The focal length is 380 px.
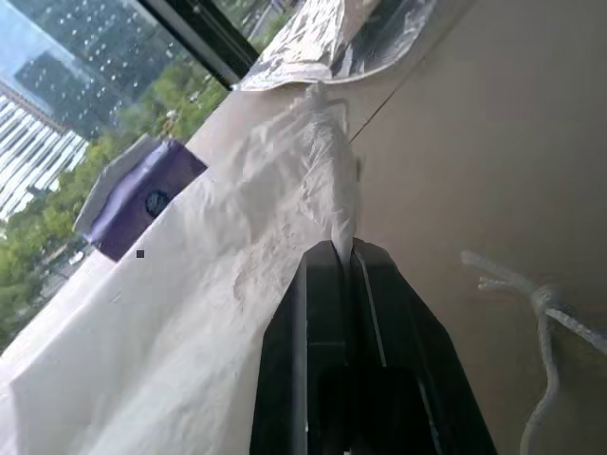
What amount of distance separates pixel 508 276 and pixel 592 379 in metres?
0.042

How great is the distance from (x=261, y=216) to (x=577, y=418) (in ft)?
0.385

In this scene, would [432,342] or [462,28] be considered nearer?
[432,342]

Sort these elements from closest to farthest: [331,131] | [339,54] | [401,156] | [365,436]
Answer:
[365,436], [331,131], [401,156], [339,54]

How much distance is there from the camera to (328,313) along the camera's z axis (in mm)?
67

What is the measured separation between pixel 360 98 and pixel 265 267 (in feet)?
0.739

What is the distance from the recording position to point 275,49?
495mm

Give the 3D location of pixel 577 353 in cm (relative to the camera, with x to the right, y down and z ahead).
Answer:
(8.7, 3.9, 11.8)

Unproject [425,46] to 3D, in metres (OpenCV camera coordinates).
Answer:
(0.097, -0.145, 0.294)

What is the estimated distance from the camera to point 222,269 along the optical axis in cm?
14.2

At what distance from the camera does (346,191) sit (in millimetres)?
101

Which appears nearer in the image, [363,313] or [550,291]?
[363,313]

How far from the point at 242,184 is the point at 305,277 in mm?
81

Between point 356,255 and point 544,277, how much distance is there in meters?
0.095

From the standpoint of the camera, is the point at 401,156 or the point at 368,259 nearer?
the point at 368,259

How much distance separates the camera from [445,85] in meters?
0.252

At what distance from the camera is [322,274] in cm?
7.7

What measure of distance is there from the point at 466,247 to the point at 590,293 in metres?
0.047

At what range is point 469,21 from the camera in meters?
0.278

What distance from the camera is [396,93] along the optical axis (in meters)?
0.281

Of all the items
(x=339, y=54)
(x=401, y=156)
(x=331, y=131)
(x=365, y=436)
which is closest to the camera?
(x=365, y=436)

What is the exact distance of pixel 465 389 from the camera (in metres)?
0.059

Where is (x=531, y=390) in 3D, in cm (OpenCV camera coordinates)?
(7.3, 5.2, 11.9)
